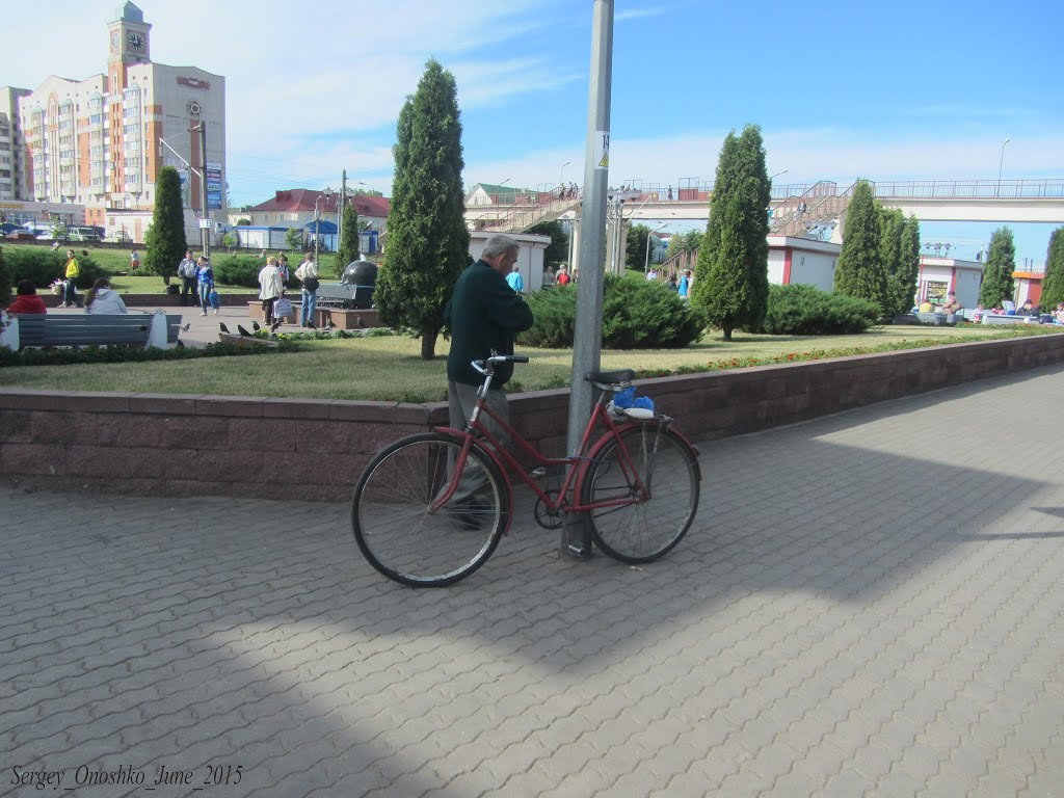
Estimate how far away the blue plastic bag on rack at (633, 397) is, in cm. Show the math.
Edges: (613, 398), (653, 400)
Real size ~ 22.7 cm
Size in pixels = sqrt((653 - 613)**2 + (400 - 398)**2) = 40 px
Focal length ~ 870 px
Distance = focal length * real size / size in pixels = 870 * 22.7 / 40 = 493.7 cm
